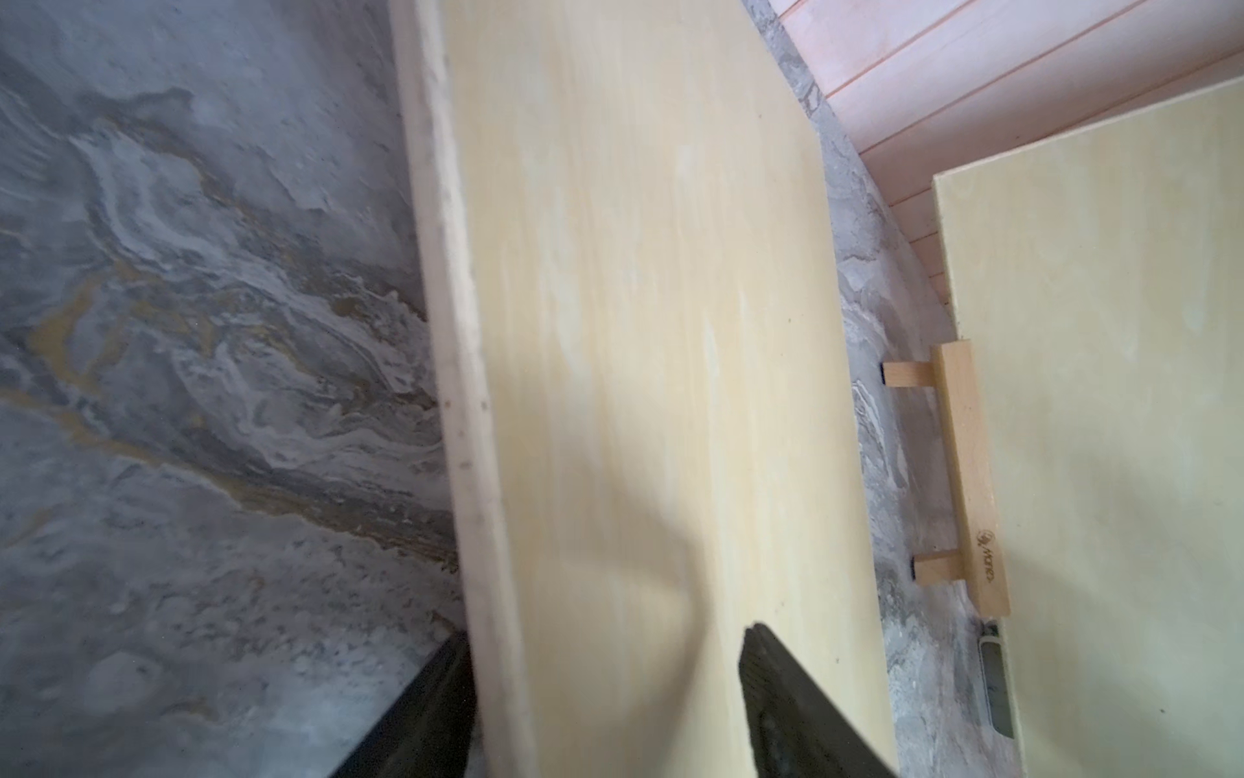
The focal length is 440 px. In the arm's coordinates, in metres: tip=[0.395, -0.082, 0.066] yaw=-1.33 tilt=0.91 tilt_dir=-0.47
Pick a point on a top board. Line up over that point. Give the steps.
Top board: at (619, 185)
Going straight down, the gripper lands at: (611, 645)
Error right in the image ≈ -0.003 m
Error up in the image ≈ 0.098 m
Image right, in the arm's axes = (cos(yaw), sin(yaw)) = (cos(-1.33), sin(-1.33)) = (0.238, -0.971)
Image up, in the arm's axes = (-sin(yaw), cos(yaw)) = (0.971, 0.238)
Move = error right * image right + error up * image up = -0.003 * (0.238, -0.971) + 0.098 * (0.971, 0.238) = (0.094, 0.026) m
Goal = tip + move = (0.395, -0.082) + (0.094, 0.026) = (0.489, -0.056) m
Length of the move = sqrt(0.094^2 + 0.026^2) = 0.098 m
Already lined up (within 0.02 m)? 0.098 >= 0.02, so no
